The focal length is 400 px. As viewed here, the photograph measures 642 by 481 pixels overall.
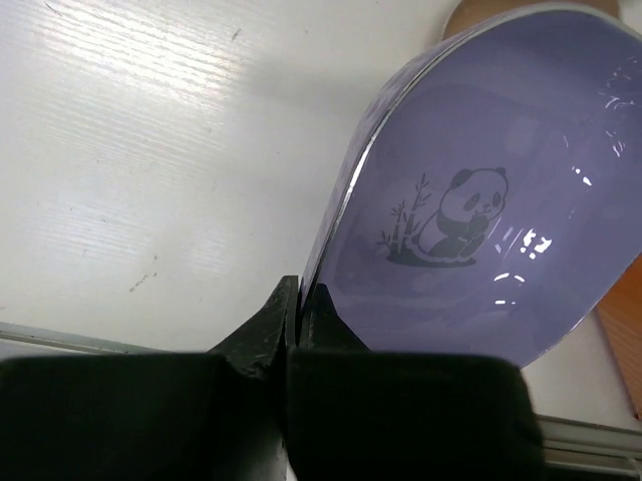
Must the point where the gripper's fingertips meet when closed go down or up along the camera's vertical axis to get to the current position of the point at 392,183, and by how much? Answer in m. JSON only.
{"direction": "up", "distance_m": 0.042}

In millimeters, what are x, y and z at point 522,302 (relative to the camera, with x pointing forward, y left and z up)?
(196, -100, -29)

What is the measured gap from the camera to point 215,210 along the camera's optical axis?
1.040 feet

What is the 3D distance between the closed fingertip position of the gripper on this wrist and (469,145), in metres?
0.09

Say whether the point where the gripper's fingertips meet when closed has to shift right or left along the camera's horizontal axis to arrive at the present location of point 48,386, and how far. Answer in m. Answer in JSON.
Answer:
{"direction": "left", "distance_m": 0.016}

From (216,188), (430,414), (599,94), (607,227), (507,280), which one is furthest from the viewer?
(216,188)

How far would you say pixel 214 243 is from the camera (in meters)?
0.33

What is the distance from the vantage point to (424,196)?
6.82 inches

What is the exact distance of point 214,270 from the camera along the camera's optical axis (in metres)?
0.34

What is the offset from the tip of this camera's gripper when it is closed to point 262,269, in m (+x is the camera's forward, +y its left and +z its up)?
(0.193, 0.045, -0.005)

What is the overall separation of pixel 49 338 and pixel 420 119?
35.2cm

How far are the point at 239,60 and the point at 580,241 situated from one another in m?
0.24

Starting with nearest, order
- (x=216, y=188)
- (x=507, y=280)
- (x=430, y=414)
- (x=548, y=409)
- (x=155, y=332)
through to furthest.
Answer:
(x=430, y=414)
(x=507, y=280)
(x=216, y=188)
(x=155, y=332)
(x=548, y=409)

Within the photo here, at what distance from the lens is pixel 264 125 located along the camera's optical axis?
299 millimetres

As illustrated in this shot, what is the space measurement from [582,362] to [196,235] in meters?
0.45

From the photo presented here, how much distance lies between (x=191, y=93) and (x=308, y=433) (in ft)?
0.97

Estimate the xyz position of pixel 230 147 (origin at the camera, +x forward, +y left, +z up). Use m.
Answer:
(0.301, 0.069, 0.074)

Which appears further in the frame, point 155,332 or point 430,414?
point 155,332

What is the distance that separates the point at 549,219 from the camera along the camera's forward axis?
0.604 feet

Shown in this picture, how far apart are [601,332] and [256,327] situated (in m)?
0.48

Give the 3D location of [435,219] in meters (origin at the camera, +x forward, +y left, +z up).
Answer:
(0.179, -0.052, 0.011)

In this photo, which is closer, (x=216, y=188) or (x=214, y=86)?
(x=214, y=86)

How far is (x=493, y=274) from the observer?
19.5 cm

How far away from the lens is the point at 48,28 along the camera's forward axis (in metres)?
0.26

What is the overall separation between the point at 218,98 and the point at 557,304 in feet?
0.83

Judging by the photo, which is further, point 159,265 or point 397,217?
point 159,265

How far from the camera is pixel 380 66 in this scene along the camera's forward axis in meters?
0.30
